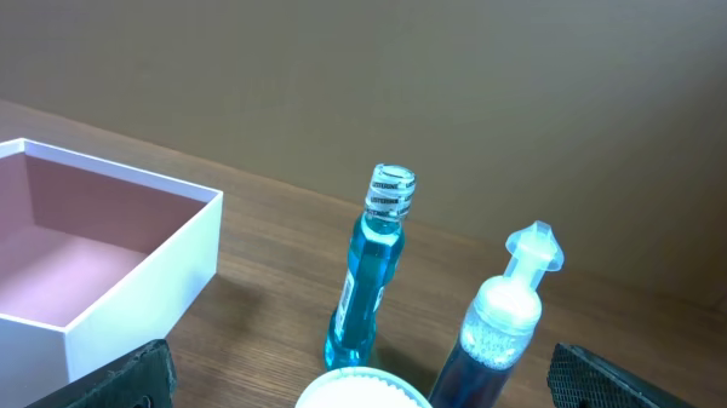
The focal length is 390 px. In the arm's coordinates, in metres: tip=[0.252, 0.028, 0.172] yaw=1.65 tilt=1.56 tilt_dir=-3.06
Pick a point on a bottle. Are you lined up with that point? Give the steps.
Bottle: at (505, 308)
Going straight down, the gripper lands: below the image
Gap right in the image ≈ 0.100 m
Gap up in the image ≈ 0.126 m
Image right, in the arm's axes = (cos(yaw), sin(yaw)) = (cos(1.65), sin(1.65)) = (-0.079, 0.997)
Image up, in the arm's axes = (-sin(yaw), cos(yaw)) = (-0.997, -0.079)
Move = gap right * image right + gap up * image up = 0.100 * (-0.079, 0.997) + 0.126 * (-0.997, -0.079) = (-0.134, 0.090) m
Goal = tip + move = (0.252, 0.028) + (-0.134, 0.090) = (0.118, 0.118) m
Distance to move = sqrt((-0.134)^2 + 0.090^2) = 0.161 m
Lined up (within 0.02 m)? 0.161 >= 0.02, so no
